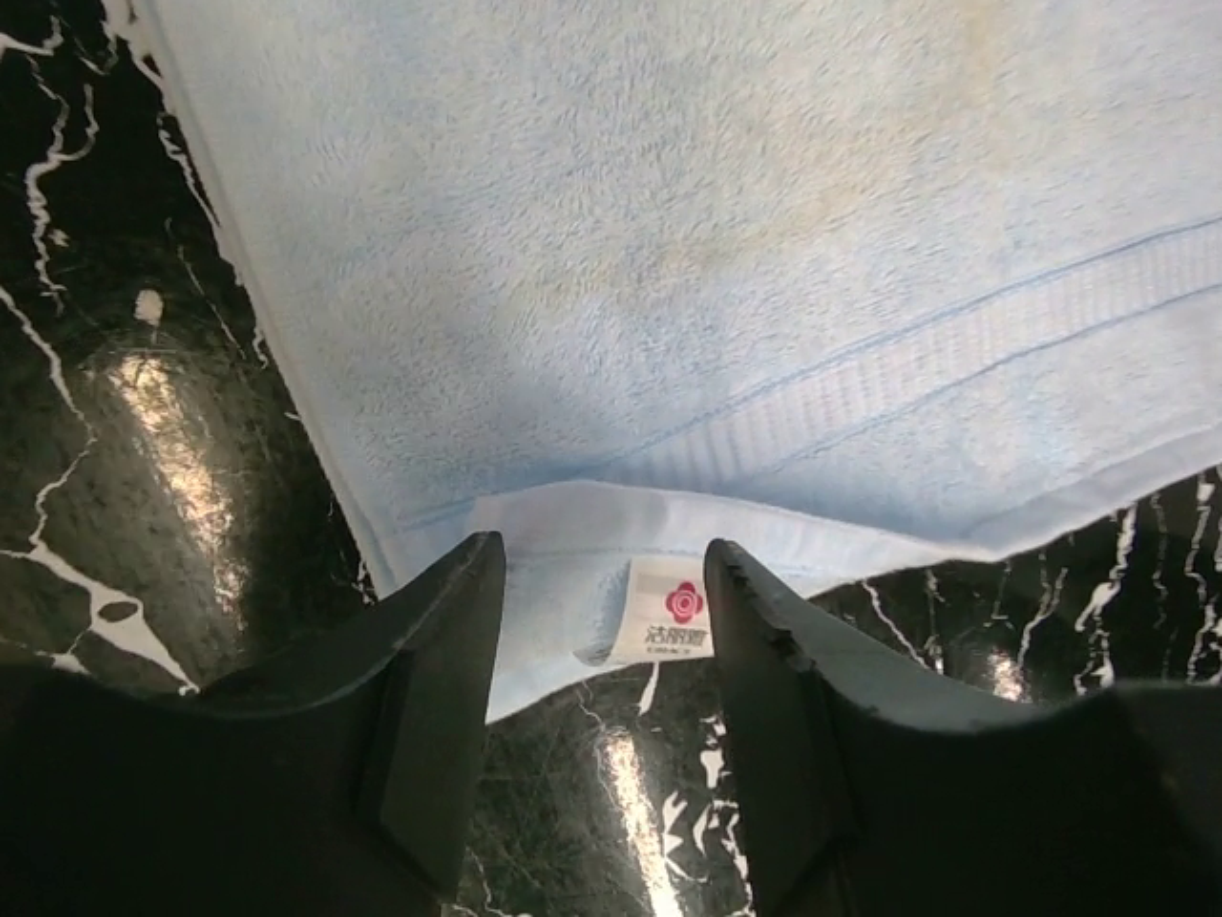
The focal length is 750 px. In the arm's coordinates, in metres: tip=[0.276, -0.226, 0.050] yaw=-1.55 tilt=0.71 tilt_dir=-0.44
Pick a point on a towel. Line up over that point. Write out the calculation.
Towel: at (833, 285)
Where the gripper would land: (577, 534)
Error right in the picture ≈ 0.073 m
Error up in the picture ≈ 0.054 m
Picture right, in the arm's axes = (cos(yaw), sin(yaw)) = (cos(-1.55), sin(-1.55)) = (0.021, -1.000)
Picture up, in the arm's axes = (-sin(yaw), cos(yaw)) = (1.000, 0.021)
Move = error right × picture right + error up × picture up = 0.073 × (0.021, -1.000) + 0.054 × (1.000, 0.021) = (0.056, -0.072) m
Target = tip + move = (0.276, -0.226) + (0.056, -0.072) = (0.332, -0.298) m
Distance to move = √(0.056² + (-0.072)²) = 0.091 m
Lined up to begin with (within 0.02 m)? 0.091 ≥ 0.02, so no
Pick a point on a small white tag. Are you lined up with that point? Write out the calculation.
Small white tag: at (663, 625)
Where the gripper would land: (577, 534)
Error right in the picture ≈ 0.020 m
Error up in the picture ≈ -0.022 m
Picture right, in the arm's axes = (cos(yaw), sin(yaw)) = (cos(-1.55), sin(-1.55)) = (0.021, -1.000)
Picture up, in the arm's axes = (-sin(yaw), cos(yaw)) = (1.000, 0.021)
Move = error right × picture right + error up × picture up = 0.020 × (0.021, -1.000) + (-0.022) × (1.000, 0.021) = (-0.022, -0.020) m
Target = tip + move = (0.276, -0.226) + (-0.022, -0.020) = (0.254, -0.246) m
Distance to move = √((-0.022)² + (-0.020)²) = 0.030 m
Lined up (within 0.02 m)? 0.030 ≥ 0.02, so no
